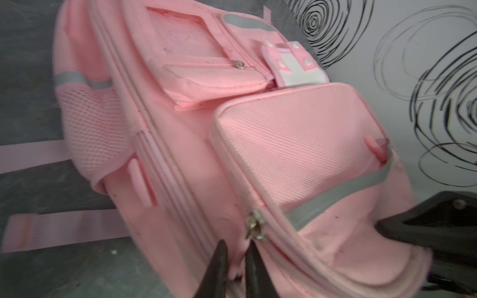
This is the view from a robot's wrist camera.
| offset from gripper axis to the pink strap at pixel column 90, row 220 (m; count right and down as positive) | (-0.136, 0.036) |
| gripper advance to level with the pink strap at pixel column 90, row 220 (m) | 0.052 |
